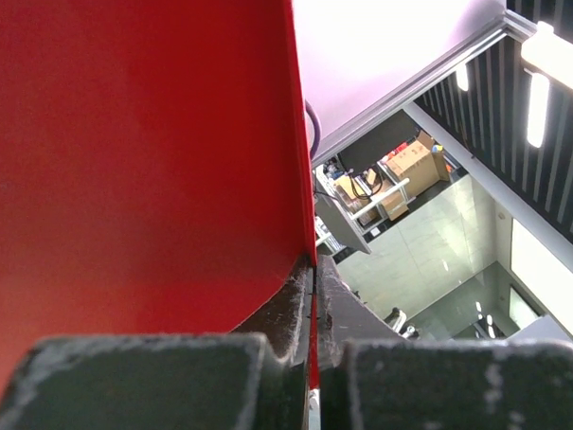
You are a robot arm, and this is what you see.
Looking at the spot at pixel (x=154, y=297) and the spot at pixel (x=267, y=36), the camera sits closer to the spot at pixel (x=267, y=36).
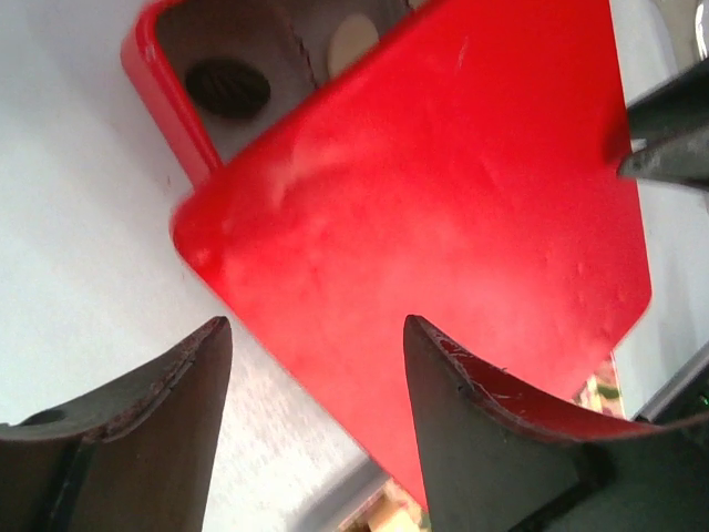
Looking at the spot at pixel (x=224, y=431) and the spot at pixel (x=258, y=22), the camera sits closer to the spot at pixel (x=258, y=22).
